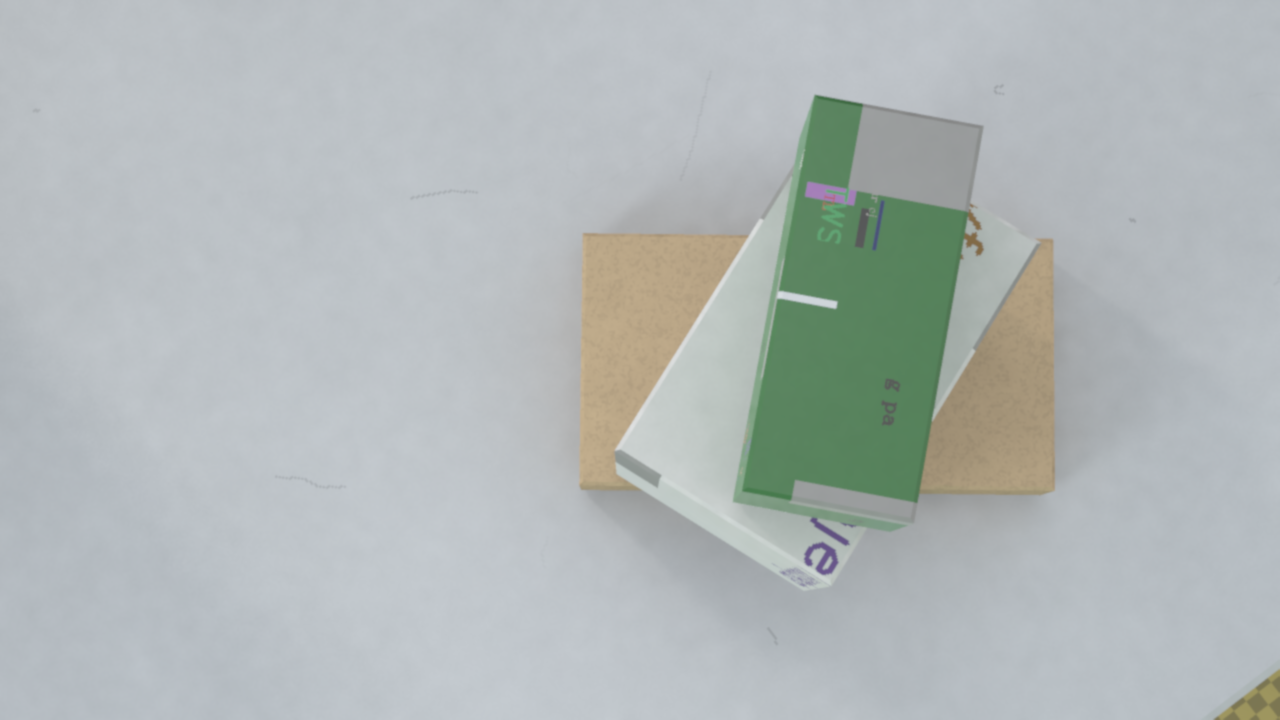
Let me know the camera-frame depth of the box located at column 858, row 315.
411 millimeters
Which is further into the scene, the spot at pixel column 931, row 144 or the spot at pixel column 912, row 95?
the spot at pixel column 912, row 95
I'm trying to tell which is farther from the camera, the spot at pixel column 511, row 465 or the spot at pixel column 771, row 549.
the spot at pixel column 511, row 465
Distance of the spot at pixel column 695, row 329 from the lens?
451 millimeters
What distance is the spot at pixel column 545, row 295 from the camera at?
545 millimeters
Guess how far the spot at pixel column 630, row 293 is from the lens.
525 millimeters
